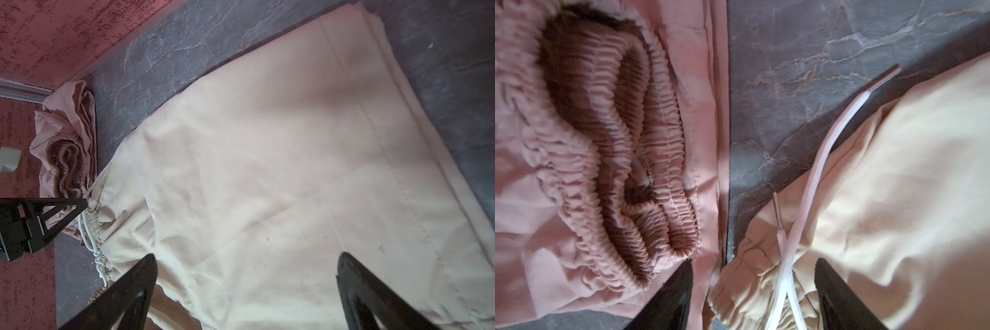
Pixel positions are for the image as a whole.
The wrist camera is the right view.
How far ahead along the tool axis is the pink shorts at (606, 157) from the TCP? about 2.6 cm
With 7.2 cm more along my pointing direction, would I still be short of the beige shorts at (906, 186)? no
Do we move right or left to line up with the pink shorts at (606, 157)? left
